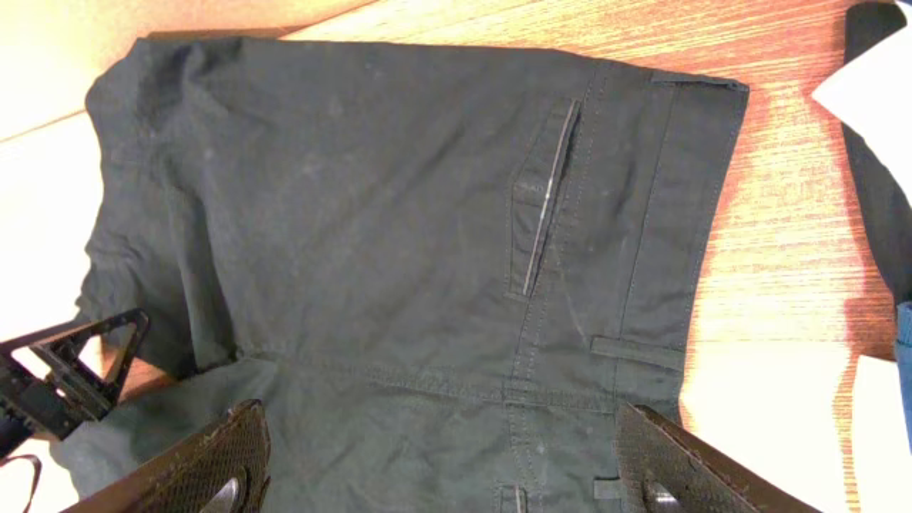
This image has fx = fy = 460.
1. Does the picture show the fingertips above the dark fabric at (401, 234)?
no
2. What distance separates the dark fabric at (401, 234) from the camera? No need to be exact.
approx. 336 millimeters
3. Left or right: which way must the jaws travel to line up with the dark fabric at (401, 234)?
left
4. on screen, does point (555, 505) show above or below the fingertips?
below
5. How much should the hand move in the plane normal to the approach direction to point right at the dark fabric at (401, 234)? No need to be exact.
38 millimeters left and 55 millimeters down
